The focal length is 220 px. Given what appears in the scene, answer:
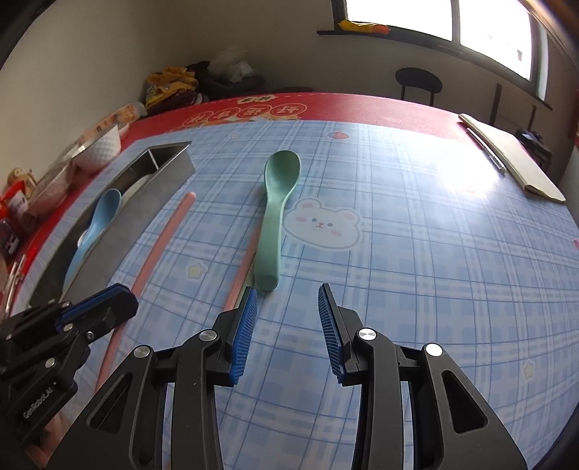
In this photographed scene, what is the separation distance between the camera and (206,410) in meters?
0.045

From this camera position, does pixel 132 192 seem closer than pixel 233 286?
No

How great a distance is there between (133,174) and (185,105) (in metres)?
0.664

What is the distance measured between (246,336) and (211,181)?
199 mm

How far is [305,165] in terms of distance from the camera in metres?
0.237

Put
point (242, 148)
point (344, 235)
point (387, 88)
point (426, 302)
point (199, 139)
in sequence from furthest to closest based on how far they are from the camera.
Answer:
point (387, 88)
point (199, 139)
point (242, 148)
point (344, 235)
point (426, 302)

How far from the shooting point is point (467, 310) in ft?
0.369

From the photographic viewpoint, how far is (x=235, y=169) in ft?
0.819

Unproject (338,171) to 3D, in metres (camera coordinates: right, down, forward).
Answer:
(0.056, -0.073, 0.223)

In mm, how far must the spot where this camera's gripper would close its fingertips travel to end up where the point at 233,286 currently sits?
44

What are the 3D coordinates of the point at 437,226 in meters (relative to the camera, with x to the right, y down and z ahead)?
(0.132, -0.012, 0.162)

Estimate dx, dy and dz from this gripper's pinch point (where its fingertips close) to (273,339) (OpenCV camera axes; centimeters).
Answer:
(-0.8, 2.3, -0.4)

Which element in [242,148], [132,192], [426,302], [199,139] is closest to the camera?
[426,302]

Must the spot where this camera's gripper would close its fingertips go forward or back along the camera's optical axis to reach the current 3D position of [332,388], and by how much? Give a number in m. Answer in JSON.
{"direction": "back", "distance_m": 0.027}

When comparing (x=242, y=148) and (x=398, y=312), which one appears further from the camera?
(x=242, y=148)

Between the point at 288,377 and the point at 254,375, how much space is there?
0.020 metres

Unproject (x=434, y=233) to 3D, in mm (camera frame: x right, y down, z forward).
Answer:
(125, -6, 158)

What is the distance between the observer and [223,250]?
17.4 cm

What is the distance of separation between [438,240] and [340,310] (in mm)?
121

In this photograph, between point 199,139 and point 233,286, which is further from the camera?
point 199,139

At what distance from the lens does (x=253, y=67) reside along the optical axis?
952 mm

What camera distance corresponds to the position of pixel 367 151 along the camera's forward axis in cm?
24.5

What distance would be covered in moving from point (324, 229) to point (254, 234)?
2.18 inches

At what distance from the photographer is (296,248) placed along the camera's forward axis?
0.546 ft

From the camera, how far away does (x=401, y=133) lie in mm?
276

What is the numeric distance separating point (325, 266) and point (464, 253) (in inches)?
4.74

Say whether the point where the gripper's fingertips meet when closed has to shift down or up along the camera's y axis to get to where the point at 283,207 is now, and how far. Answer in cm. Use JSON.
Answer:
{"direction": "up", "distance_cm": 6.3}
